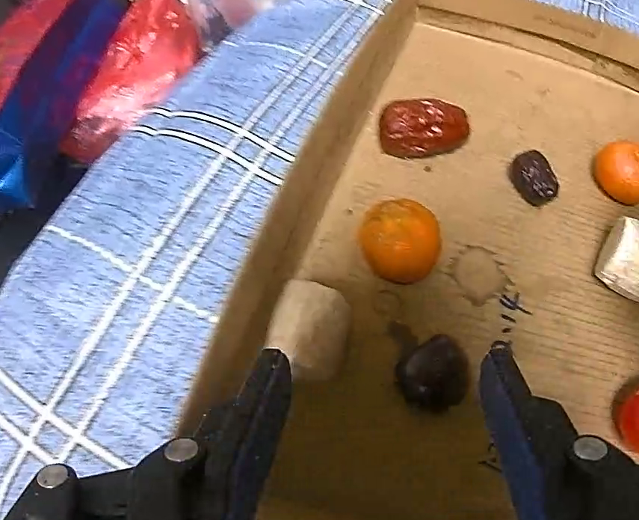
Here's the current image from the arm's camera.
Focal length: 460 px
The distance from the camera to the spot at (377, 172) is 214 mm.
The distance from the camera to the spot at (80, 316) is 171 mm.
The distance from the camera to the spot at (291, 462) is 154 mm.
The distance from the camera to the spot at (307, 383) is 167 mm.
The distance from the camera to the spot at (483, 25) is 259 mm.
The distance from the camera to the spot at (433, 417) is 157 mm.
